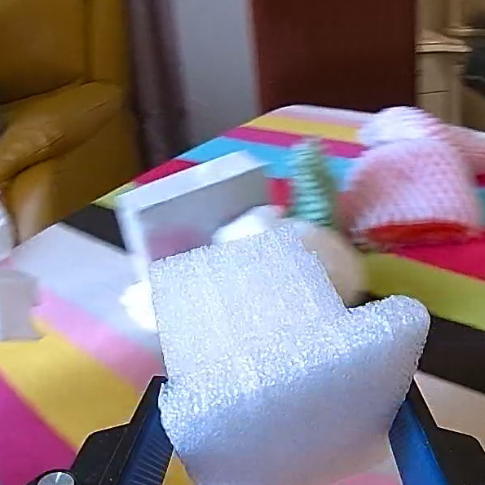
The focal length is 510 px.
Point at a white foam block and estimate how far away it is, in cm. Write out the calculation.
Location: (279, 372)
Opposite edges: (160, 408), (407, 297)
Size in pixels = sqrt((407 - 160)^2 + (408 - 297)^2) = 271 px
Physical size: about 5.7 cm
Distance from the camera = focal length * physical size / size in pixels = 510 * 5.7 / 271 = 10.7 cm
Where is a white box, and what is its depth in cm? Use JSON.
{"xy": [198, 209], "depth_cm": 29.1}
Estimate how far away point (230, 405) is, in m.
0.10
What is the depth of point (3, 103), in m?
1.42
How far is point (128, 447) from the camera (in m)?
0.09
